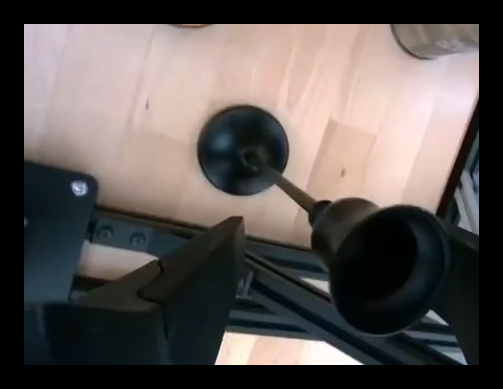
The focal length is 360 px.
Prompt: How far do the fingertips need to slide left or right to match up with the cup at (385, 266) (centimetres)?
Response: right 1

